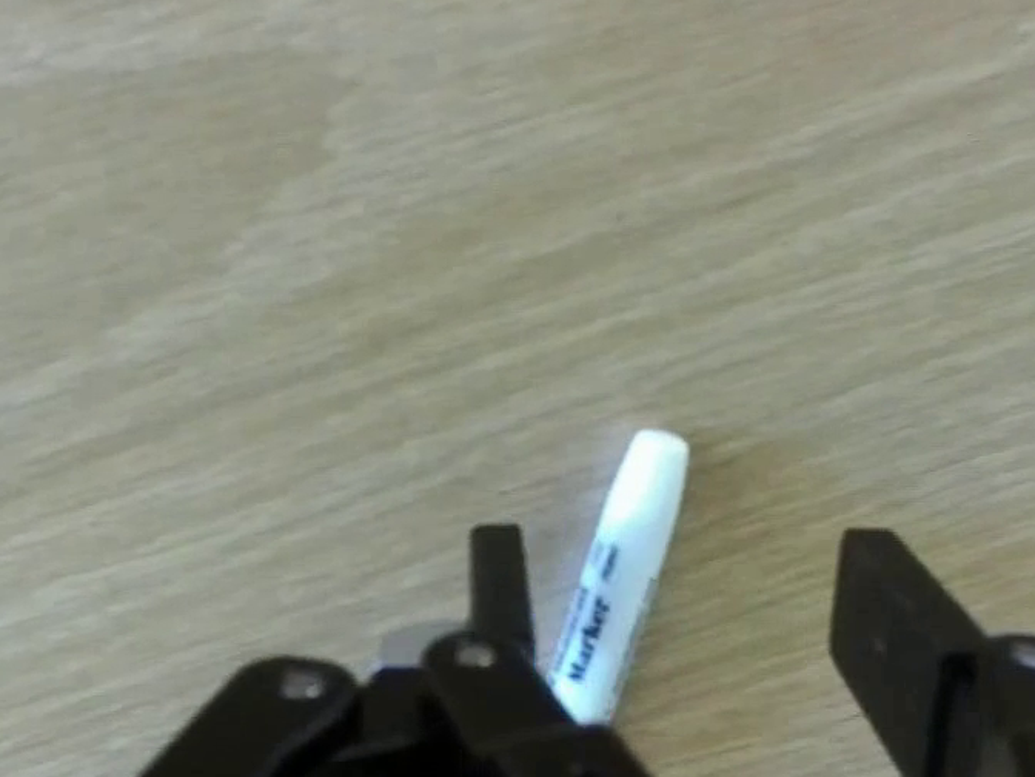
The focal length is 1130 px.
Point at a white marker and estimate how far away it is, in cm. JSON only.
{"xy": [641, 504], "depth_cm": 17.9}
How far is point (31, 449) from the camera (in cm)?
17.2
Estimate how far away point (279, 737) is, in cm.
10.8
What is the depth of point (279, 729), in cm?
10.9
